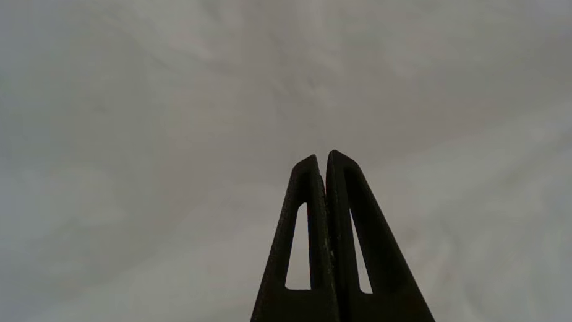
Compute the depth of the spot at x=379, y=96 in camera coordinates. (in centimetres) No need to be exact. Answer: 26 centimetres
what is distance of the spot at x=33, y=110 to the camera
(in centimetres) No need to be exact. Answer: 25 centimetres
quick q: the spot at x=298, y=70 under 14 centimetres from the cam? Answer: no
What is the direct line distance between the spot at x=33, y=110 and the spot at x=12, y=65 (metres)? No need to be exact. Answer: 0.03 metres
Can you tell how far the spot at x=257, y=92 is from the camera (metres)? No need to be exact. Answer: 0.26 metres
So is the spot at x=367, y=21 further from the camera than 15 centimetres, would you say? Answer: yes
